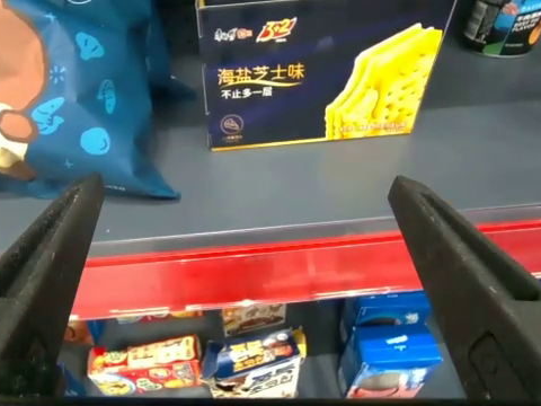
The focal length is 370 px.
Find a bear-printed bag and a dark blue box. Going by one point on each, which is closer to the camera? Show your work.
Bear-printed bag: pixel (5, 96), depth ≈ 22.0 cm
Dark blue box: pixel (325, 73), depth ≈ 25.9 cm
Comparison: 22.0 < 25.9
Answer: bear-printed bag
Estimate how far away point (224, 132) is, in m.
0.286
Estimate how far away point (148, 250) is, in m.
0.238
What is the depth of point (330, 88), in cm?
26.7
